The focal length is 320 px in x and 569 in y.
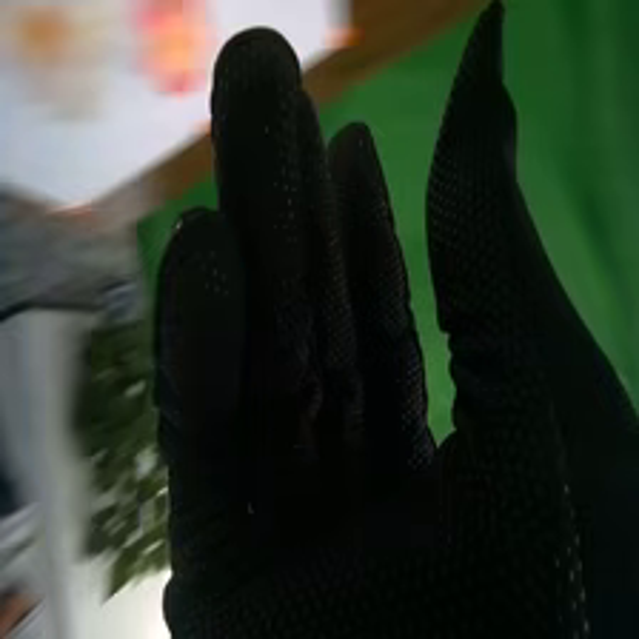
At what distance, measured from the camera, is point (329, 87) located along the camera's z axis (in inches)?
13.99

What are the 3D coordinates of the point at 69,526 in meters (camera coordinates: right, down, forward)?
(-1.907, 0.887, 2.410)

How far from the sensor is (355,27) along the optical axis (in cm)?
30.2

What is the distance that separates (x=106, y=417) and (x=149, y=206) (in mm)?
2848

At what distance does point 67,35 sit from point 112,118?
2.57 inches

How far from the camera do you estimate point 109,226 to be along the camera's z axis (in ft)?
1.27

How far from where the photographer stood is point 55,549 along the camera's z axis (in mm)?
2304

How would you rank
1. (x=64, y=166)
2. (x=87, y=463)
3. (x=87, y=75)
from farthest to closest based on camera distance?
(x=87, y=463), (x=64, y=166), (x=87, y=75)

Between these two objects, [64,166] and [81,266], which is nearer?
[64,166]

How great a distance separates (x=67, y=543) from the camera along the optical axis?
2373 mm

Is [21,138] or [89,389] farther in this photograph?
[89,389]

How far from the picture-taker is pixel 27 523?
86.07 inches

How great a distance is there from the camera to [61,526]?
2348 mm

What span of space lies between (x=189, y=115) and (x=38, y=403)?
2.81m

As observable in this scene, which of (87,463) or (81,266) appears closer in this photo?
(81,266)

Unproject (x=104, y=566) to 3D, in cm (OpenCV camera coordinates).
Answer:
(-177.2, 113.6, 259.0)

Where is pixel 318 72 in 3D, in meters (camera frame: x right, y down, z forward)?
(-0.005, -0.142, 0.331)

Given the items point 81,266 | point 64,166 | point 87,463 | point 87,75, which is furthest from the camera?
point 87,463

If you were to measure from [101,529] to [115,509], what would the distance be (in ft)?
0.40

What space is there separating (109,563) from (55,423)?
76.8 cm

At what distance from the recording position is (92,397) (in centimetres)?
263.7

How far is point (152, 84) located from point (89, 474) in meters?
3.00

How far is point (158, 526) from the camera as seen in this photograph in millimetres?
2882
